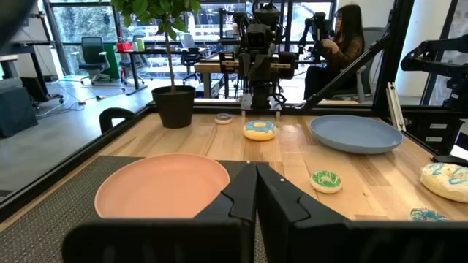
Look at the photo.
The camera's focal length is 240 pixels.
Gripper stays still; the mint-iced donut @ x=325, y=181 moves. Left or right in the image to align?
left
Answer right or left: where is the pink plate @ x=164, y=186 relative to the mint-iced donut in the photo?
left
